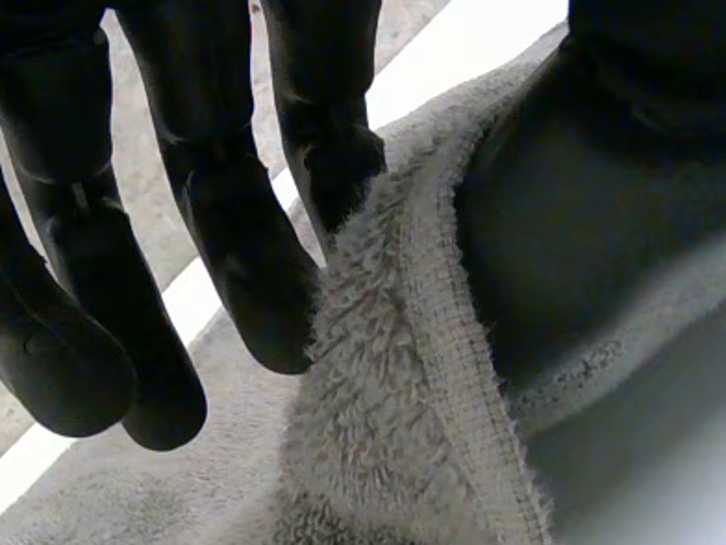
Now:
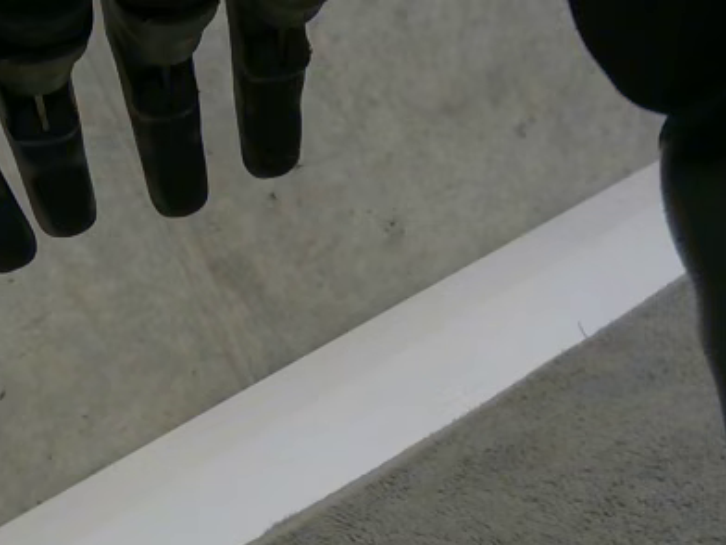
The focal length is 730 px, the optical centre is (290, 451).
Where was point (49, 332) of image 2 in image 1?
out of view
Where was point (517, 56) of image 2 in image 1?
out of view
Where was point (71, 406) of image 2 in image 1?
out of view
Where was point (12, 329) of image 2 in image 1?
out of view
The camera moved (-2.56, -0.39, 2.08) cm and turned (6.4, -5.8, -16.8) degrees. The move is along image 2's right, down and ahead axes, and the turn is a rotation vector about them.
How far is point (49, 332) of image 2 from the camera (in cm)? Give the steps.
Same point in image 1: out of view, so can't triangulate
Depth ≈ 63.7 cm
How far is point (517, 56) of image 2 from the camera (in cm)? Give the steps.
Same point in image 1: out of view, so can't triangulate
Depth ≈ 79.3 cm
